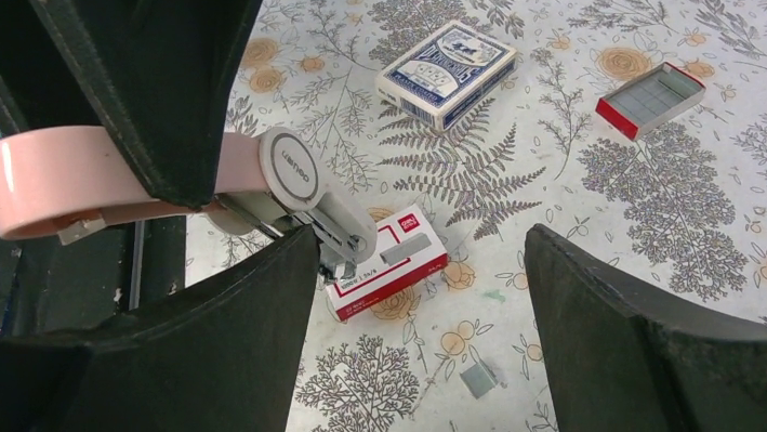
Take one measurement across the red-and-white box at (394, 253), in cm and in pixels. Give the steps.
True size ≈ 6.6 cm
Opposite edges: (327, 289), (434, 232)
Size in pixels = √((434 - 327)² + (289 - 232)²) = 121 px
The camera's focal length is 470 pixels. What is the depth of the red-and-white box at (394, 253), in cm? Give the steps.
Distance from the camera = focal length × true size / size in pixels = 470 × 6.6 / 121 = 25.6 cm
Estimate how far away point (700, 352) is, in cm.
5.4
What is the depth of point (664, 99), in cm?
32.8
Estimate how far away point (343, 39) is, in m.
0.403
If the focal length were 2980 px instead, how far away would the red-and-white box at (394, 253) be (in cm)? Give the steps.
Distance from the camera = focal length × true size / size in pixels = 2980 × 6.6 / 121 = 162.5 cm
